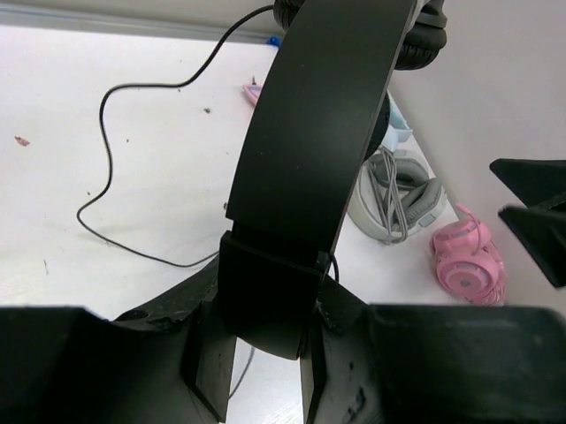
(1) Quick one: depth of the thin headband at [309, 158]?
Solution: 0.069 meters
(2) is the spot at [306, 67] further away than 0.1 meters from cam
Yes or no?
Solution: no
(3) the depth at the spot at [75, 53]?
Solution: 0.475 meters
(4) Measure the straight-line distance from the spot at [39, 167] to the thin headband at [309, 158].
Solution: 0.438 meters
(5) For my depth test, please say which of the spot at [500, 288] and the spot at [39, 167] is the farther object.
Solution: the spot at [500, 288]
(6) What is the distance between the camera and the spot at [156, 244]?
Solution: 0.433 meters
